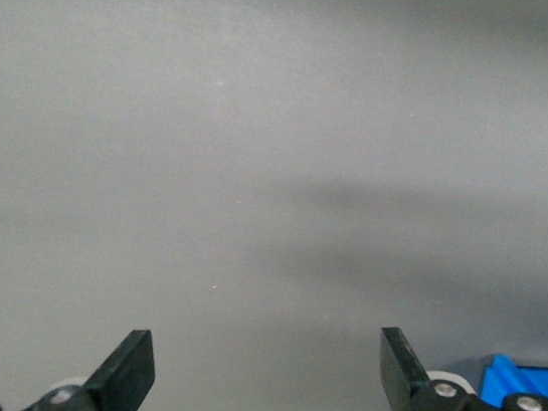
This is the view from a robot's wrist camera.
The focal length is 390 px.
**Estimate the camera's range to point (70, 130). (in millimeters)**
495 mm

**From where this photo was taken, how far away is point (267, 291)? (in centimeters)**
54 cm

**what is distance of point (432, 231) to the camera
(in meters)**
0.50 m

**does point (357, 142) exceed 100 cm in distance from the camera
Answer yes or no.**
no

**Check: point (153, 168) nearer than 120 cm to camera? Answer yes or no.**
yes

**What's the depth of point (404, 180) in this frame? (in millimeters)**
486 mm

